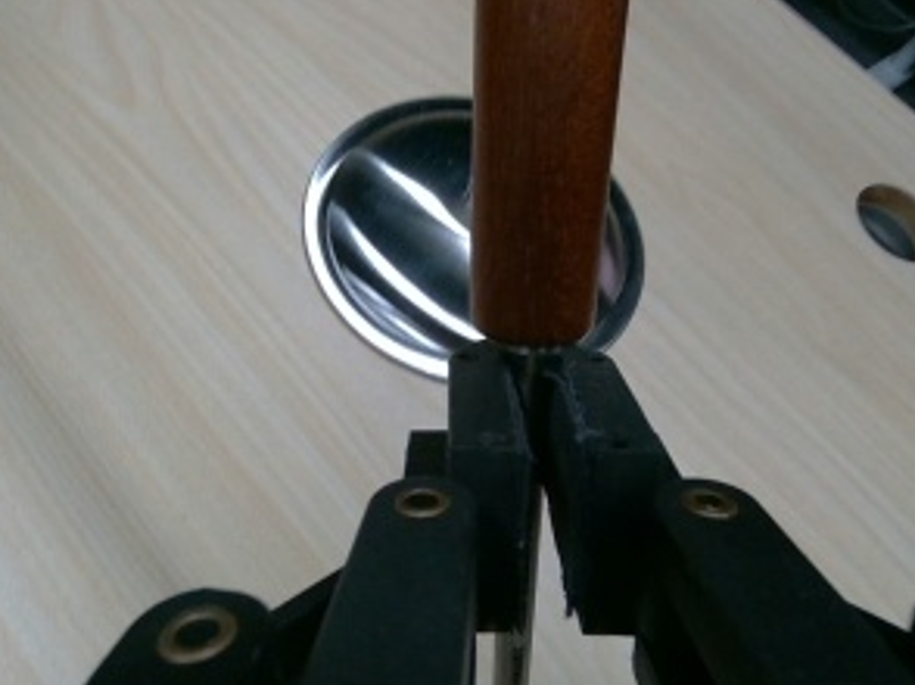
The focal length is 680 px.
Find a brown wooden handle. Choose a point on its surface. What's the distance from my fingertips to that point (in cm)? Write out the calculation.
Where the fingertips would meet: pixel (519, 394), depth ≈ 11.2 cm
Brown wooden handle: pixel (552, 23), depth ≈ 7.8 cm
Ahead = object depth - fingertip depth = 7.8 - 11.2 = -3.4 cm
Right of the fingertips ≈ 0.1 cm
Down from the fingertips ≈ -4.5 cm
Total distance = √(ahead² + right² + down²) = √((-3.4)² + 0.1² + (-4.5)²) = 5.6 cm
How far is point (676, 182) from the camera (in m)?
0.332
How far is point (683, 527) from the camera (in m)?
0.067
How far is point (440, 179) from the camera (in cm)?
30.0
